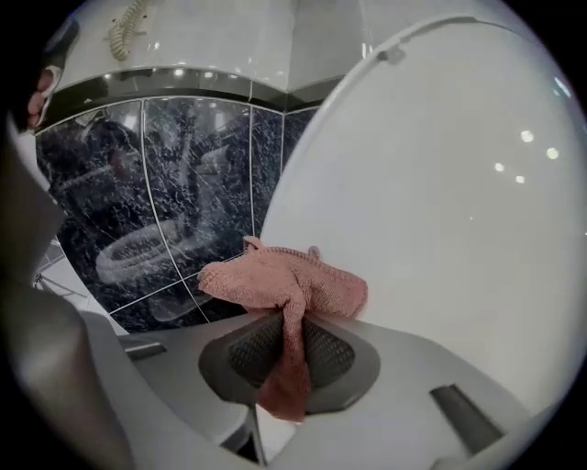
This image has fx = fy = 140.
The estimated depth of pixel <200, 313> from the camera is 36cm.
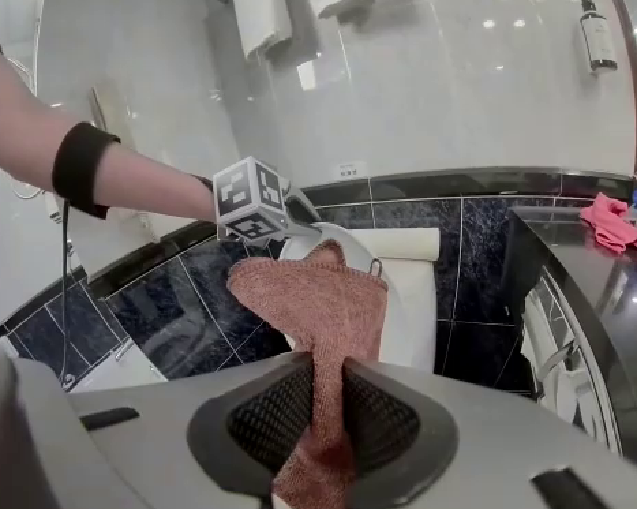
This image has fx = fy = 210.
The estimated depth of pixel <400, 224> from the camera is 52cm.
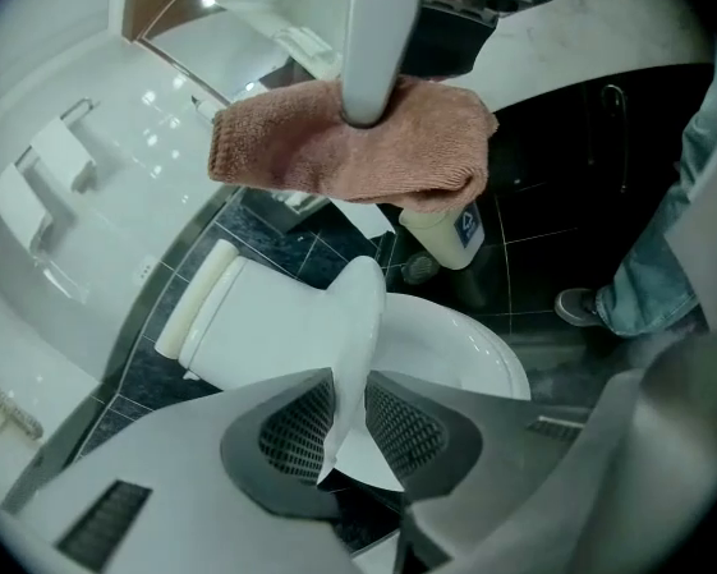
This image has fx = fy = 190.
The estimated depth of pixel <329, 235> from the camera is 94cm.
